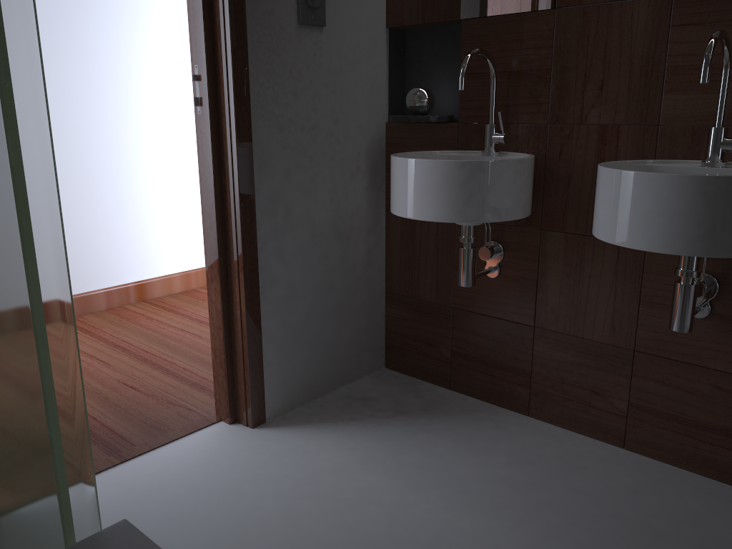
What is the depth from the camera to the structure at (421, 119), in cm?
218.2
